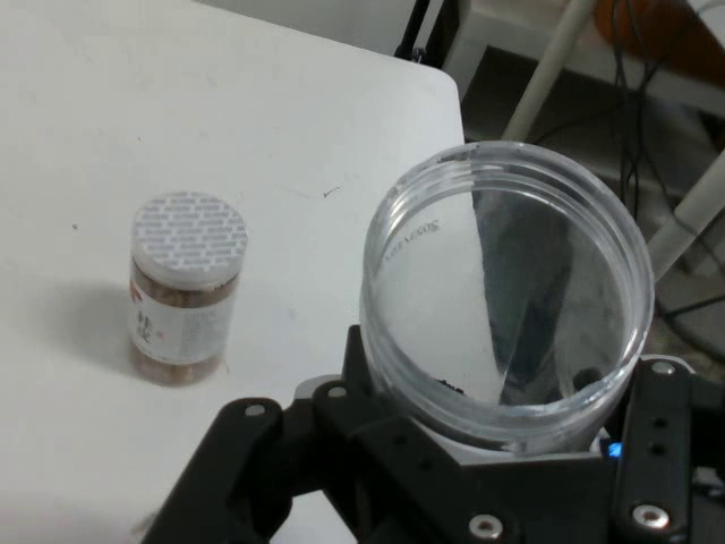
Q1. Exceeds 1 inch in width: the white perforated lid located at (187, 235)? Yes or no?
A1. yes

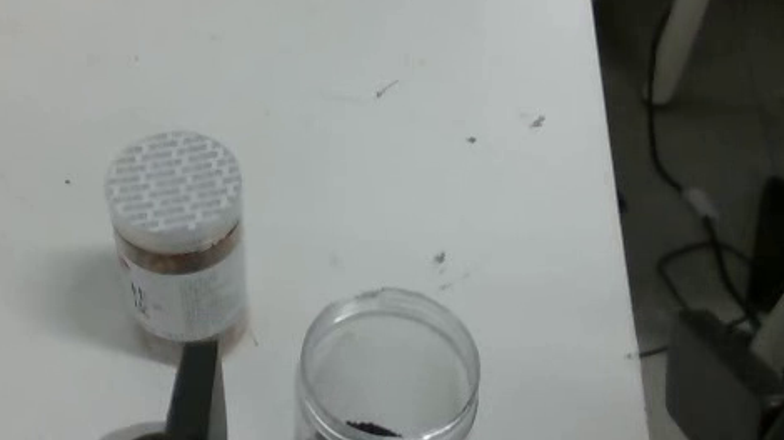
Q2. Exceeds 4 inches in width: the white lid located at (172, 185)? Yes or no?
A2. no

